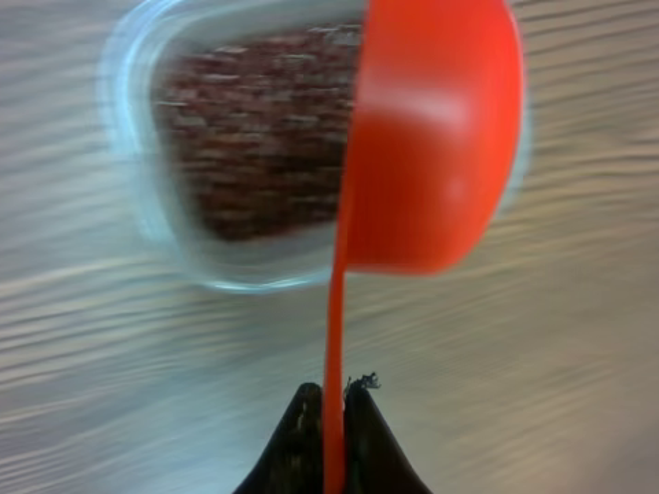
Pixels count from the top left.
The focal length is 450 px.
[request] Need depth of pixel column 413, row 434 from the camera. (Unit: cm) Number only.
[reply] 29.4
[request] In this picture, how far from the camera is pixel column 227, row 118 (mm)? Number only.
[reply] 208
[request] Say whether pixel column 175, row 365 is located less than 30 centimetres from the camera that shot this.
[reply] Yes.
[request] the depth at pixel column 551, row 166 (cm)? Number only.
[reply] 28.0
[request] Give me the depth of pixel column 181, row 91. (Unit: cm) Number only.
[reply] 20.9
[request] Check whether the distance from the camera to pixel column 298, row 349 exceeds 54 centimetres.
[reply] No.
